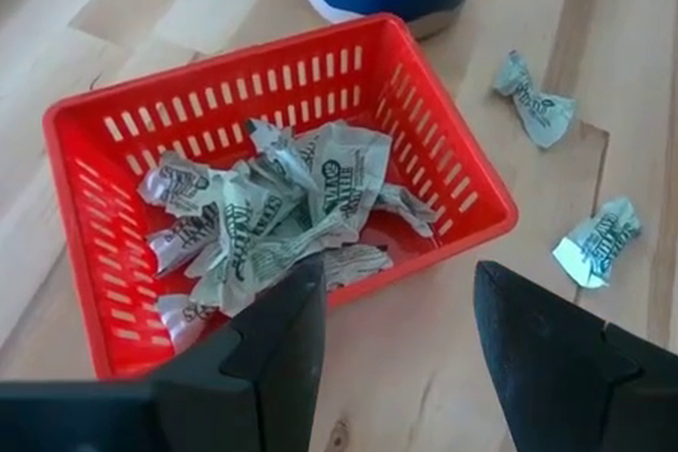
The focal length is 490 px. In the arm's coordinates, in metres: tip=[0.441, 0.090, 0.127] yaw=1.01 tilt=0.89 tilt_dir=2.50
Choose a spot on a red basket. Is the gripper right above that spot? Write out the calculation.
Red basket: pixel (348, 72)
Going straight down, the gripper lands at: (357, 376)
Error right in the picture ≈ -0.008 m
Error up in the picture ≈ 0.132 m
Picture right, in the arm's axes = (cos(yaw), sin(yaw)) = (cos(1.01), sin(1.01)) = (0.532, 0.847)
Picture up, in the arm's axes = (-sin(yaw), cos(yaw)) = (-0.847, 0.532)
Move = error right · picture right + error up · picture up = -0.008 · (0.532, 0.847) + 0.132 · (-0.847, 0.532) = (-0.116, 0.063) m
Target = tip + move = (0.441, 0.090) + (-0.116, 0.063) = (0.325, 0.153) m
Distance to move = √((-0.116)² + 0.063²) = 0.132 m
Lined up (within 0.02 m)? 0.132 ≥ 0.02, so no
